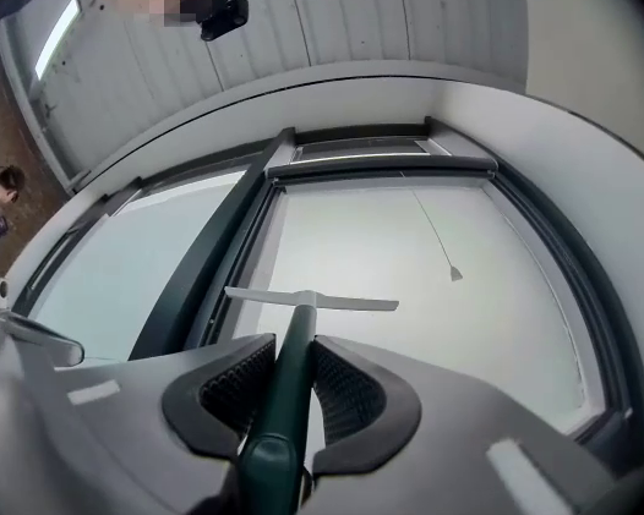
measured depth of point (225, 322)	29.7 cm
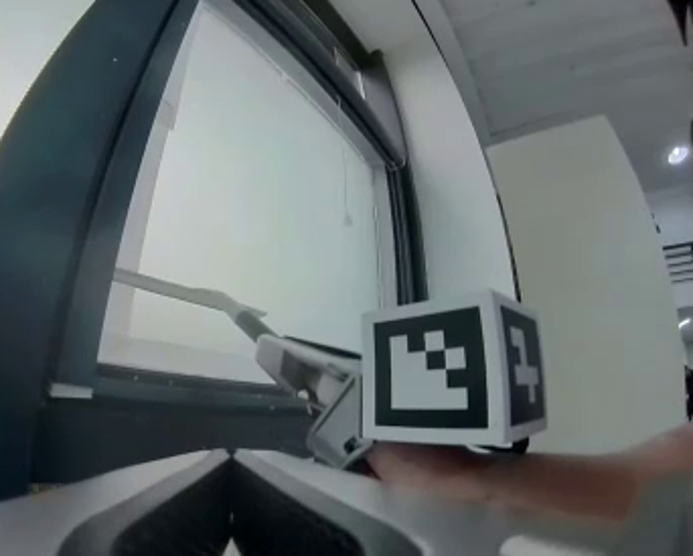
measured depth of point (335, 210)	76.1 cm
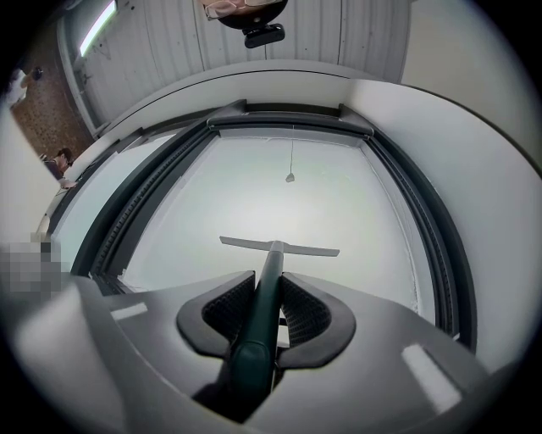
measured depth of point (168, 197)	35.4 cm
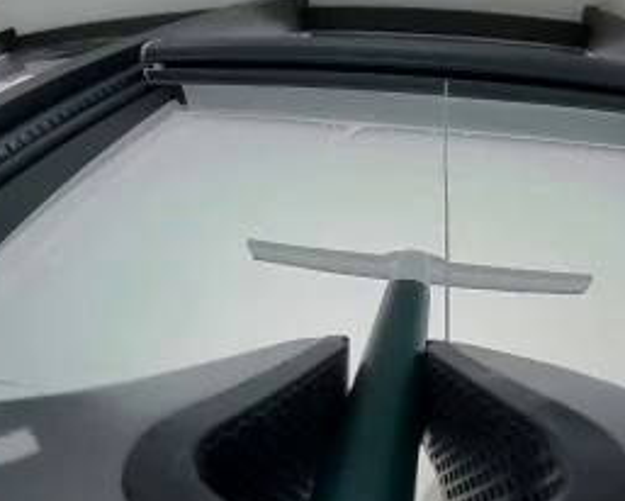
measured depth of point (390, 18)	90.2 cm
